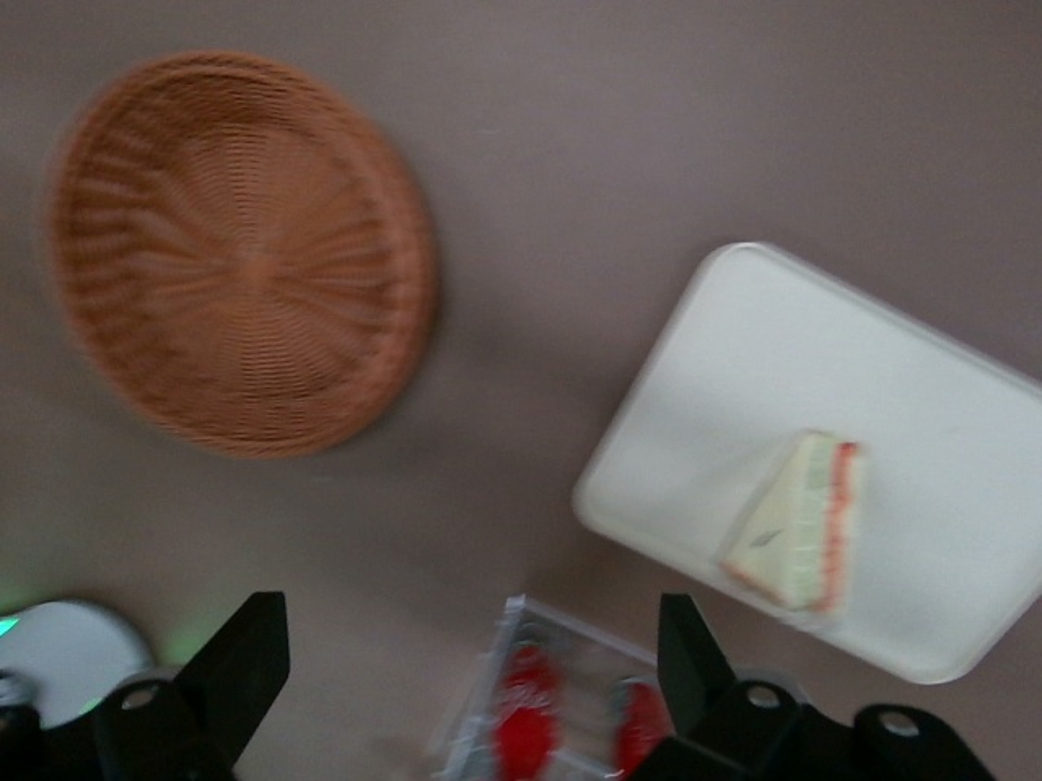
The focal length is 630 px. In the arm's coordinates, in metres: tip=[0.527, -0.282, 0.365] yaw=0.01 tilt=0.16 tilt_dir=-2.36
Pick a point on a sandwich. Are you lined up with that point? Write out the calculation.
Sandwich: at (798, 521)
Spot straight below the gripper: (558, 342)
Offset right in the picture ≈ 0.184 m
Offset up in the picture ≈ -0.122 m
Picture right, in the arm's axes = (cos(yaw), sin(yaw)) = (cos(0.01), sin(0.01)) = (1.000, 0.010)
Picture up, in the arm's axes = (-sin(yaw), cos(yaw)) = (-0.010, 1.000)
Move = offset right × picture right + offset up × picture up = 0.184 × (1.000, 0.010) + (-0.122) × (-0.010, 1.000) = (0.185, -0.120) m
New position = tip + move = (0.527, -0.282) + (0.185, -0.120) = (0.712, -0.402) m
Distance to move = √(0.185² + (-0.120)²) = 0.221 m
Lined up (within 0.02 m)? 0.221 ≥ 0.02, so no
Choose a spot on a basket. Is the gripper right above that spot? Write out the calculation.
Basket: at (236, 251)
Spot straight below the gripper: (558, 342)
Offset right in the picture ≈ -0.254 m
Offset up in the picture ≈ 0.073 m
Picture right, in the arm's axes = (cos(yaw), sin(yaw)) = (cos(0.01), sin(0.01)) = (1.000, 0.010)
Picture up, in the arm's axes = (-sin(yaw), cos(yaw)) = (-0.010, 1.000)
Move = offset right × picture right + offset up × picture up = -0.254 × (1.000, 0.010) + 0.073 × (-0.010, 1.000) = (-0.255, 0.070) m
New position = tip + move = (0.527, -0.282) + (-0.255, 0.070) = (0.272, -0.212) m
Distance to move = √((-0.255)² + 0.070²) = 0.264 m
Lined up (within 0.02 m)? 0.264 ≥ 0.02, so no
